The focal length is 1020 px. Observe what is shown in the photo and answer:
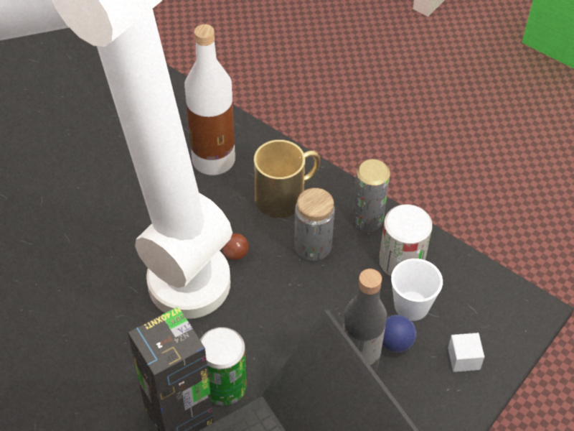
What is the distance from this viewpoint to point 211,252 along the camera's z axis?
4.990 ft

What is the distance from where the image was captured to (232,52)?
3280 mm

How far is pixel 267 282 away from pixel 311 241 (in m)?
0.100

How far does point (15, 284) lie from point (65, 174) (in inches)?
9.19

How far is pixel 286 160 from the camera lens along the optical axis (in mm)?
1722

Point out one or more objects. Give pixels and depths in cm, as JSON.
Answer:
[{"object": "jar", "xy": [313, 224], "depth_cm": 158.5}, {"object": "ball", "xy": [236, 247], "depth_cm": 163.8}]

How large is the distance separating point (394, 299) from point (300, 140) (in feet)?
4.967

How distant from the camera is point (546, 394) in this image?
2.560 meters

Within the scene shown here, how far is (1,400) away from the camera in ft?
4.965

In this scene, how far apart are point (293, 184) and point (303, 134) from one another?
56.07 inches

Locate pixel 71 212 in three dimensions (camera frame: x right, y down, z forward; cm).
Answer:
(-36.5, -0.4, 172.4)

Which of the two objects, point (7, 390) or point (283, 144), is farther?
point (283, 144)

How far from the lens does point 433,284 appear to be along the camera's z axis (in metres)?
1.589

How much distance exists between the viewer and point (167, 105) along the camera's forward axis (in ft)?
4.301

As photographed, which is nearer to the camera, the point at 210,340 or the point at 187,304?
the point at 210,340

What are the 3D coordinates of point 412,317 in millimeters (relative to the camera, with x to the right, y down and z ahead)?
(197, 160, 1593)

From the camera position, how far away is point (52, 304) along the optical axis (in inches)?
63.57
